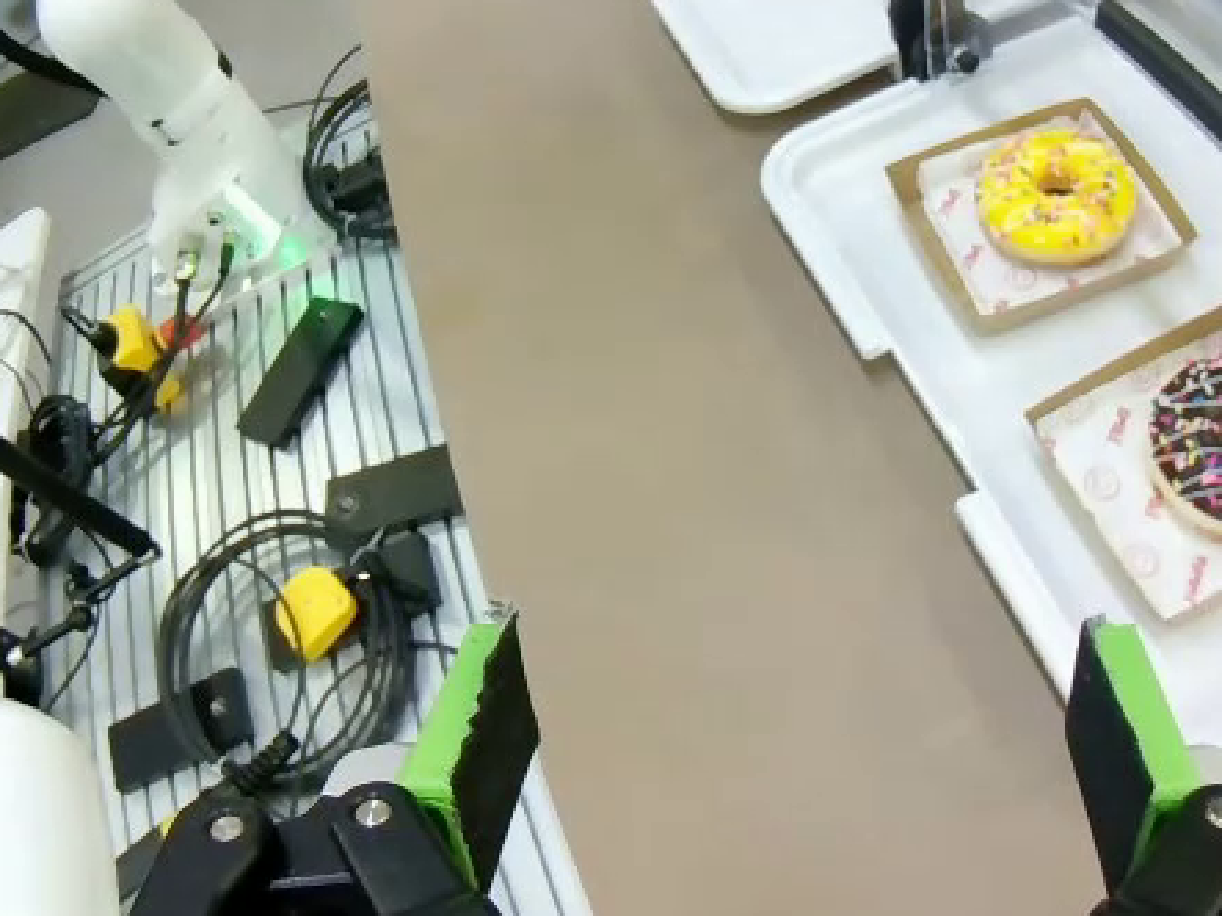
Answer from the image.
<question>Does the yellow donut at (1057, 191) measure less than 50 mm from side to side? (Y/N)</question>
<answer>N</answer>
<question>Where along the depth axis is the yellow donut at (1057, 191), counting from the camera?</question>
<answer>575 mm</answer>
